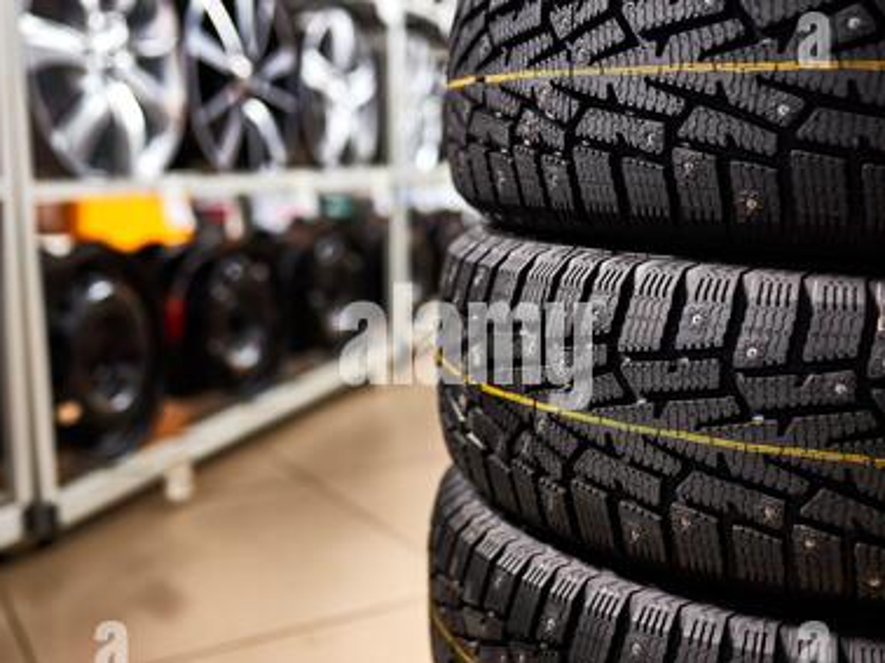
more distant of the store shelf at (x=223, y=186) / the chrome wheel rim at (x=340, y=90):
the chrome wheel rim
estimated depth of point (x=755, y=132):
6ft
3D dist the chrome wheel rim at (x=340, y=90) to the store shelf at (x=223, y=186):
3ft
range to point (x=630, y=202):
7ft
